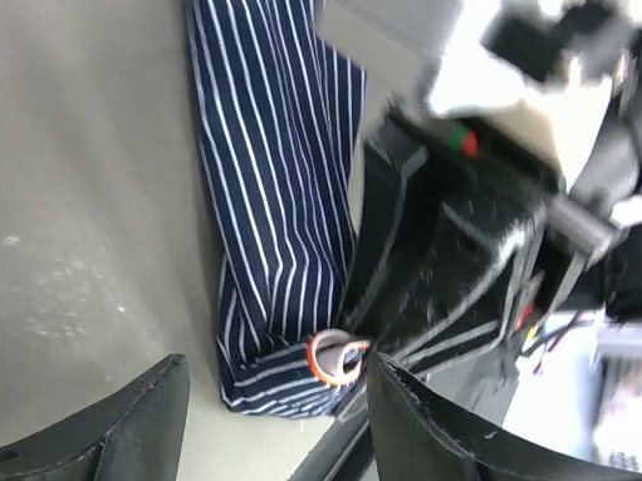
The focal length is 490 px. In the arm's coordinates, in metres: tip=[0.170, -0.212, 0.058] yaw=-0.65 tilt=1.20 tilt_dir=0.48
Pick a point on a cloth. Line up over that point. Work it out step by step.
Cloth: pixel (279, 97)
Where the gripper would land: (181, 365)
Offset right in the picture ≈ 0.025 m
Offset up in the picture ≈ 0.107 m
Picture right, in the arm's axes = (cos(yaw), sin(yaw)) = (cos(-0.65), sin(-0.65)) = (0.796, -0.605)
Picture up, in the arm's axes = (-sin(yaw), cos(yaw)) = (0.605, 0.796)
Move = offset right × picture right + offset up × picture up = 0.025 × (0.796, -0.605) + 0.107 × (0.605, 0.796) = (0.085, 0.070) m
New position = tip + move = (0.170, -0.212) + (0.085, 0.070) = (0.255, -0.142) m
Length of the move = √(0.085² + 0.070²) = 0.110 m
Lined up before moving (within 0.02 m)? 0.110 ≥ 0.02, so no
